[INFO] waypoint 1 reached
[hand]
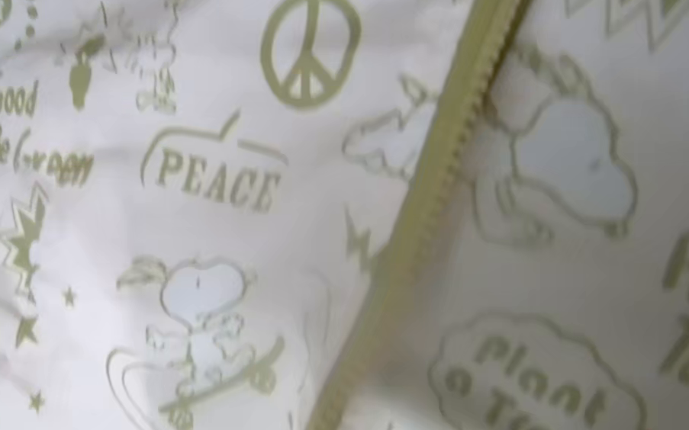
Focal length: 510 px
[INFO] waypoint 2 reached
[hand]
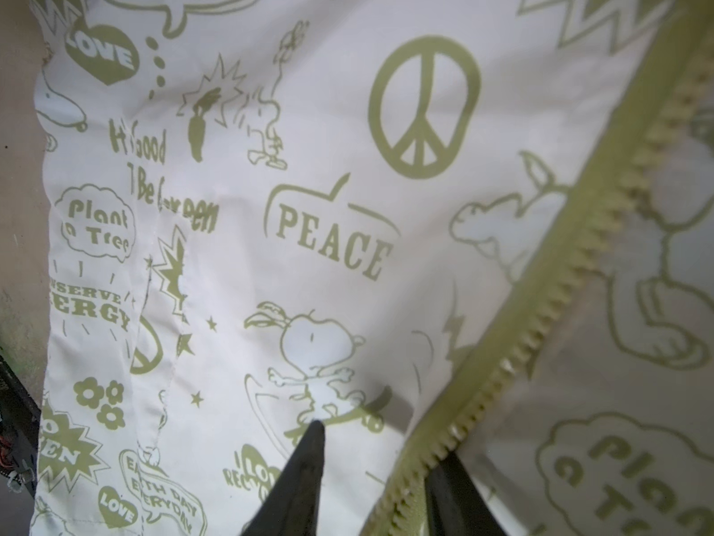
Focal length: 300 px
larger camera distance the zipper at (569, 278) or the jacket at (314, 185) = jacket
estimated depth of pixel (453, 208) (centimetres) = 7.7
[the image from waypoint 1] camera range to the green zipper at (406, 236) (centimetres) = 14.9
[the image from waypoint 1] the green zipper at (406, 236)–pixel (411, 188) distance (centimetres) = 1.2
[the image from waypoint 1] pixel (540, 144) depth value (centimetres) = 14.4
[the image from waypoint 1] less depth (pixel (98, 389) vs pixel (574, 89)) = pixel (574, 89)
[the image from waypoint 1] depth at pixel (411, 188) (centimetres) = 14.8
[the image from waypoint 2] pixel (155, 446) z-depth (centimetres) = 17.1
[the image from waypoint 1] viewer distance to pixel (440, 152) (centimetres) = 14.4
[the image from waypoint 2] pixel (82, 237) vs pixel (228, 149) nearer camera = pixel (228, 149)
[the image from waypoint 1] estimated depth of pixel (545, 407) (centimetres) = 14.0
